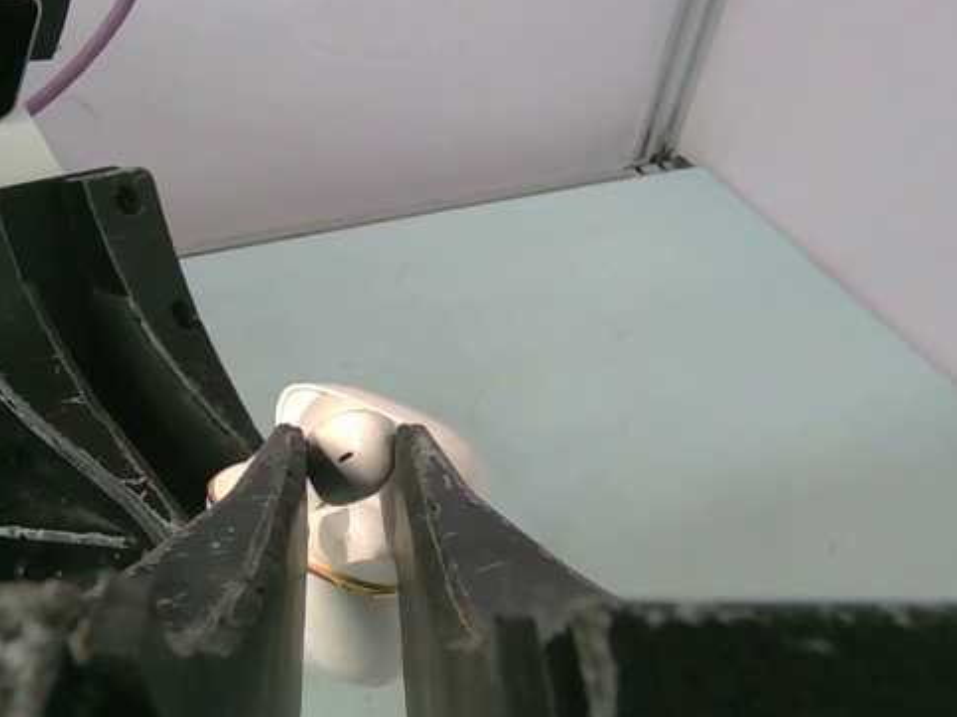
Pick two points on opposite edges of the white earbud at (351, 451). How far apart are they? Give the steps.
Physical size ~ 1.5 cm
Edge pixels: (351, 410), (351, 501)
Apparent size = 501 - 410 = 91 px
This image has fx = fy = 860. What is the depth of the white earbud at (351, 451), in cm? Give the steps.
Distance from the camera = focal length * physical size / apparent size = 860 * 1.5 / 91 = 14.2 cm
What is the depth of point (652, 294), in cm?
75.3
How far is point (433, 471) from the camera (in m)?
0.116
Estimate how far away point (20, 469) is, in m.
0.199
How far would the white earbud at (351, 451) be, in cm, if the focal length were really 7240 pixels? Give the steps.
Distance from the camera = focal length * physical size / apparent size = 7240 * 1.5 / 91 = 119.3 cm
